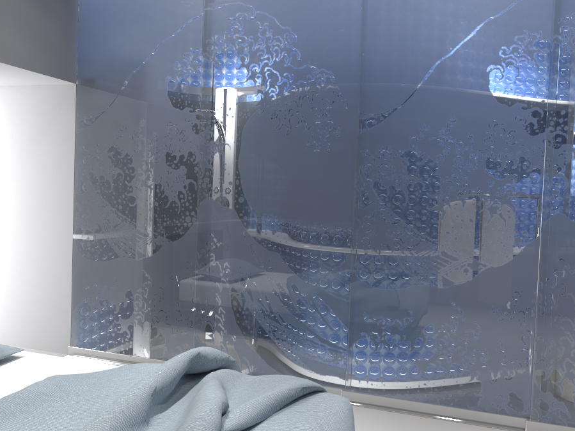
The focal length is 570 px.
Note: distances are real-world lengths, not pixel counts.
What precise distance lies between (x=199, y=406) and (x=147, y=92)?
2.63m

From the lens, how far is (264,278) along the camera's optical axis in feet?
12.0

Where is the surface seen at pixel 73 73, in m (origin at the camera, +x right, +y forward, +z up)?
(-1.55, 4.12, 1.03)

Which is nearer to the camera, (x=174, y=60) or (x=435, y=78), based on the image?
(x=435, y=78)

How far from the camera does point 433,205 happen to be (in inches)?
129

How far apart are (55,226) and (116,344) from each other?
3.28 feet

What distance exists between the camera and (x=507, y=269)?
3148 millimetres

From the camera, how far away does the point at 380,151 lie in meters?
3.36

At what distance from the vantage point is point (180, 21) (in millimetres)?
3828

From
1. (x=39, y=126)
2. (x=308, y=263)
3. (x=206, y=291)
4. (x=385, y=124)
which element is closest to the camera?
(x=385, y=124)

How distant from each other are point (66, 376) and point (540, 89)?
275 centimetres

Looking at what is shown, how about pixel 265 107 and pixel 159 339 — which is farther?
pixel 159 339

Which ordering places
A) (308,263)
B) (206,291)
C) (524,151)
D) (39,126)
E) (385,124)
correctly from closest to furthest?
(524,151)
(385,124)
(308,263)
(206,291)
(39,126)

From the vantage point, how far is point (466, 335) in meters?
3.23

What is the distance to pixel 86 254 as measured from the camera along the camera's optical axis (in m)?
4.15

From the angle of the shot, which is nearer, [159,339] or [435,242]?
[435,242]

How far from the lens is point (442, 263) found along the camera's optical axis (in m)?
3.26

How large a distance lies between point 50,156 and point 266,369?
2241mm

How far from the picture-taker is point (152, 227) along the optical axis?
3.96 m

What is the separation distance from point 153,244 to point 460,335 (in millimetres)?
2104

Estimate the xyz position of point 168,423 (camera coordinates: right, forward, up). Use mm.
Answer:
(-418, 2010, -732)

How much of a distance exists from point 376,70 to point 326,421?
6.84 feet

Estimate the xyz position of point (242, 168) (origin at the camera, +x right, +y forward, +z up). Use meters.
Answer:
(-0.29, 3.69, 0.31)
